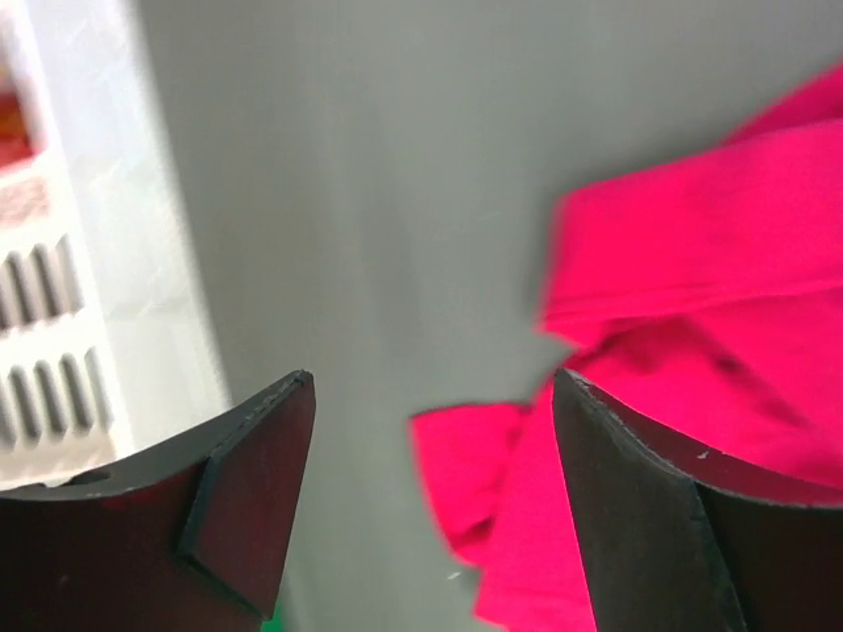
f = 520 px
The red cloth at pixel 694,289 is positioned to the gripper's right.
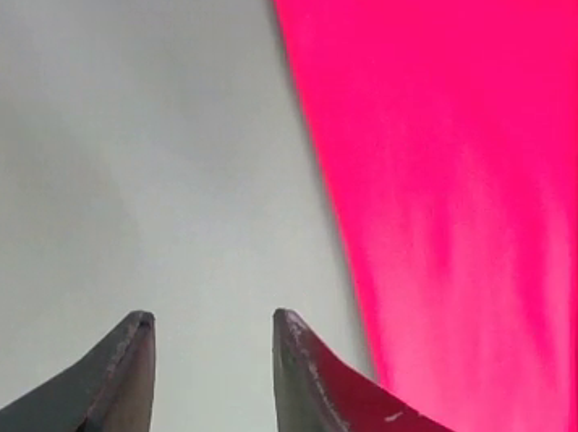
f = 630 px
The red cloth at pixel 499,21 is positioned to the gripper's right.
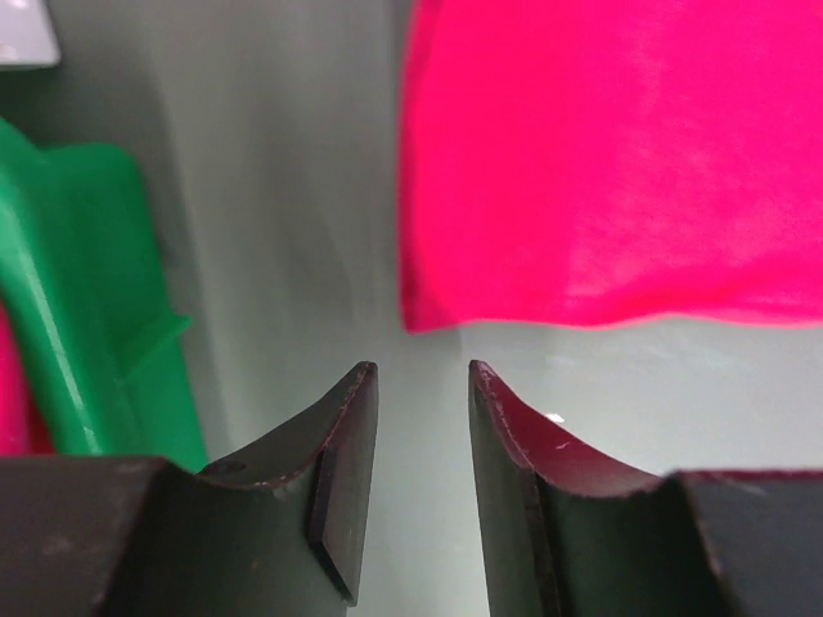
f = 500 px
The red cloth at pixel 612,160 is positioned to the gripper's right.
